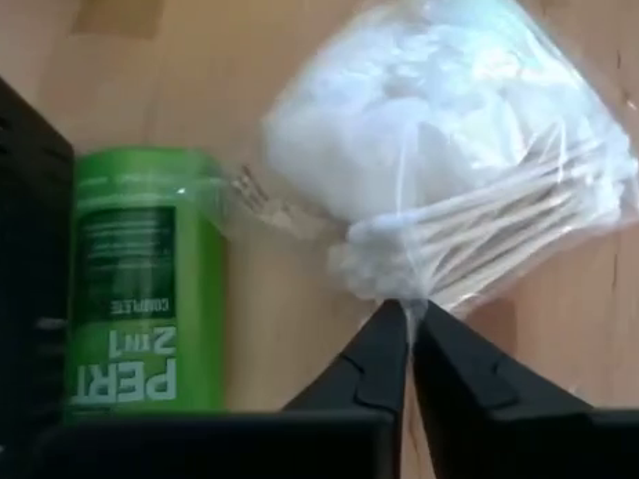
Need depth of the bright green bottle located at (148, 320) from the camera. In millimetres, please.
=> 115
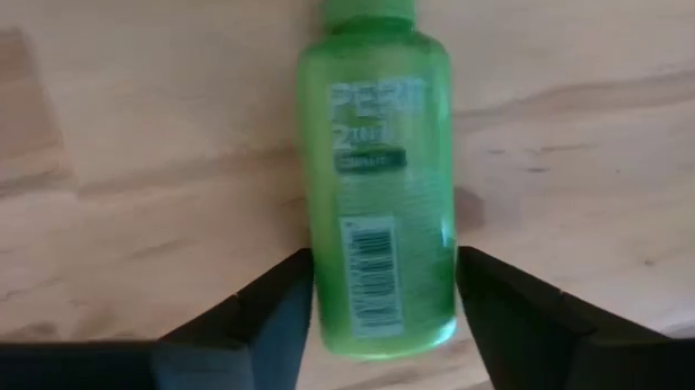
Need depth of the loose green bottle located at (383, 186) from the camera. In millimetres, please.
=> 82
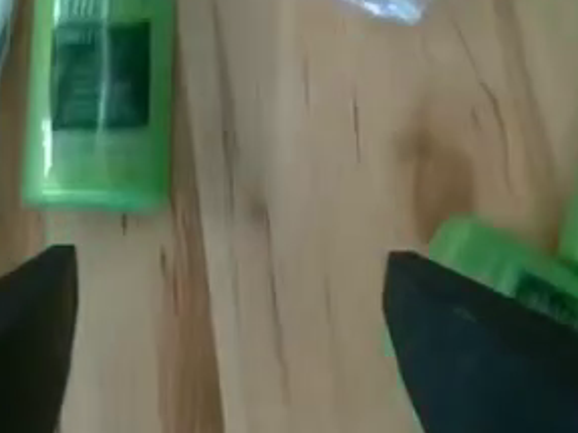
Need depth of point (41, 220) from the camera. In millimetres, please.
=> 180
